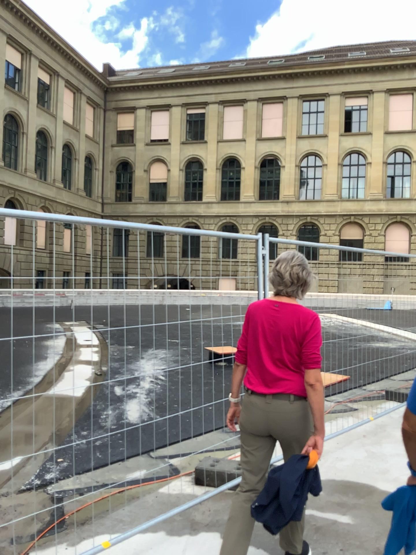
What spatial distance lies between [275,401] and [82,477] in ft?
7.25

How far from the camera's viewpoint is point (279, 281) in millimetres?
2379

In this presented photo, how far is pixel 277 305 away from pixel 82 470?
252cm

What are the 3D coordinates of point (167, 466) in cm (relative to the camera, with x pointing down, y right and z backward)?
(163, -36, -394)

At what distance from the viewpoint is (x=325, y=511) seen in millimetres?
3242

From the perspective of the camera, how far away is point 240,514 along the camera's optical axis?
7.54 ft

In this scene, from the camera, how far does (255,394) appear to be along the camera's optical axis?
238 centimetres

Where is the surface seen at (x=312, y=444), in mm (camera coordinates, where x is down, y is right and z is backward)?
(830, 508, -2256)

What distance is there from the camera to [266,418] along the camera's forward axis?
2330mm

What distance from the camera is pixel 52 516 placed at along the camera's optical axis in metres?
3.10

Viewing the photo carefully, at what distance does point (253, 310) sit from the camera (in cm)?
244

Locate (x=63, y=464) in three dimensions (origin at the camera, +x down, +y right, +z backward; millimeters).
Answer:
(1567, -1217, -3818)

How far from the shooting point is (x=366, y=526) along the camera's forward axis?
3.00 metres

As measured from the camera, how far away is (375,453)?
4.19 m
